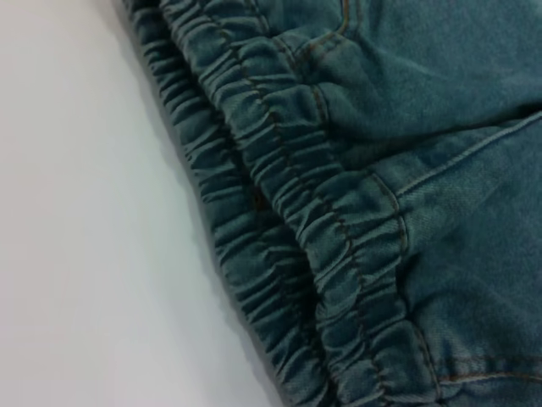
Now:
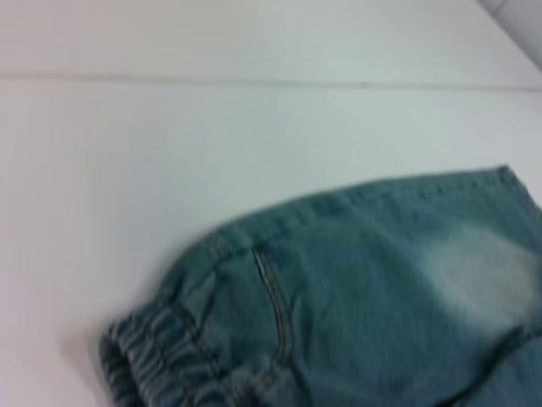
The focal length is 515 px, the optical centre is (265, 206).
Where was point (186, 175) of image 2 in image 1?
out of view
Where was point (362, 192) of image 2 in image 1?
out of view
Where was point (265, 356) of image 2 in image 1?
[325, 25]
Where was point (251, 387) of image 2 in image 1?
[309, 49]
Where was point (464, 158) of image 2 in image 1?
out of view
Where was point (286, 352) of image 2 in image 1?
[351, 27]
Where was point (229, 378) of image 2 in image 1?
[281, 37]
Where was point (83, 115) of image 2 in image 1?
out of view
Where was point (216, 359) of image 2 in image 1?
[266, 16]
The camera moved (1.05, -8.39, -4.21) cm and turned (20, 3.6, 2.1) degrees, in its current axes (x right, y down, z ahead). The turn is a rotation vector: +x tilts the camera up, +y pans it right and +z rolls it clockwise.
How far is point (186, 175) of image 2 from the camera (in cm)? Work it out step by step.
Same point in image 1: out of view, so can't triangulate
Depth by eye ≈ 37.7 cm
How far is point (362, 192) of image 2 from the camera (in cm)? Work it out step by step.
Same point in image 1: out of view, so can't triangulate
Depth by eye ≈ 44.7 cm
